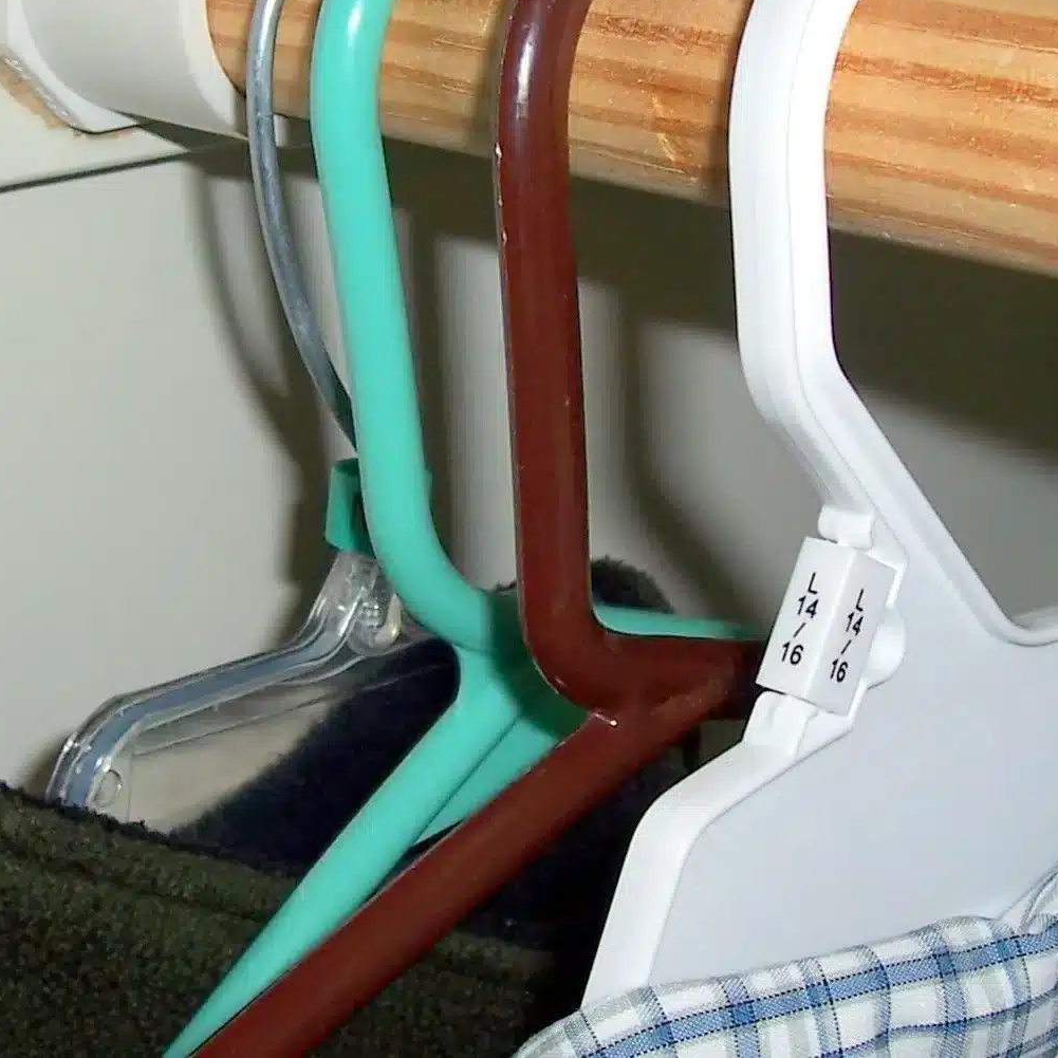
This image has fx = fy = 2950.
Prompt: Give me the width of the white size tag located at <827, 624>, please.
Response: About 0.5in

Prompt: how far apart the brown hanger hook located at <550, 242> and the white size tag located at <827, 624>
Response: About 2.2in

